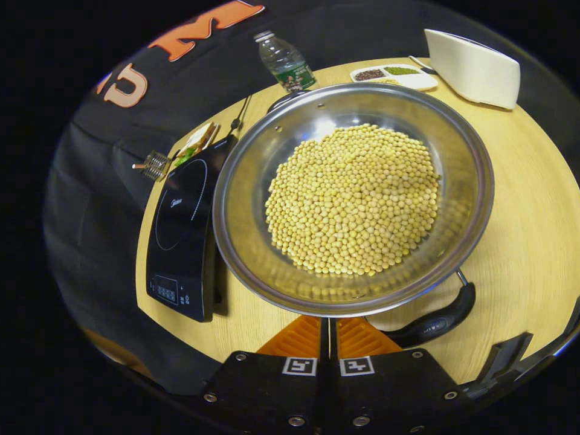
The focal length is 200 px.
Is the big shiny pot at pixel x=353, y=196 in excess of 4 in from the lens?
Yes.
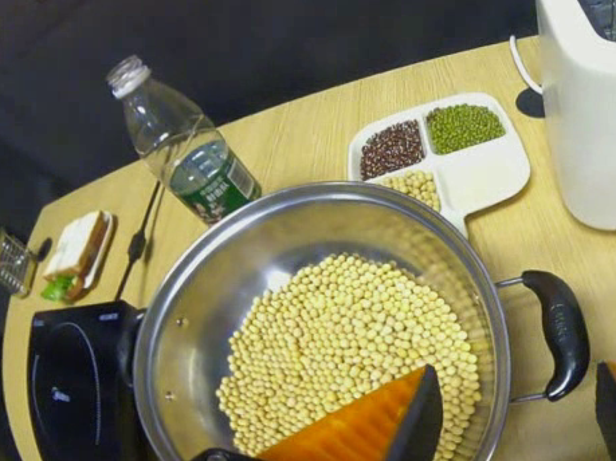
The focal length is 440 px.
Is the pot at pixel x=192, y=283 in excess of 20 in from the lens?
No.
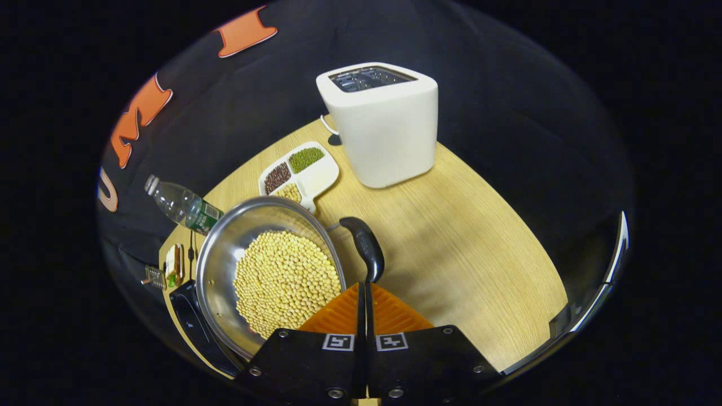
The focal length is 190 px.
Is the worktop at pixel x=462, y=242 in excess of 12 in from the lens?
No.
